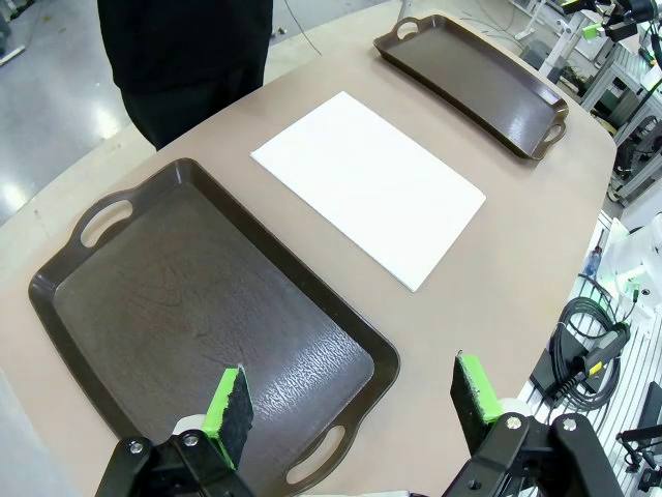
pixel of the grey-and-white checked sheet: Grey-and-white checked sheet not visible.
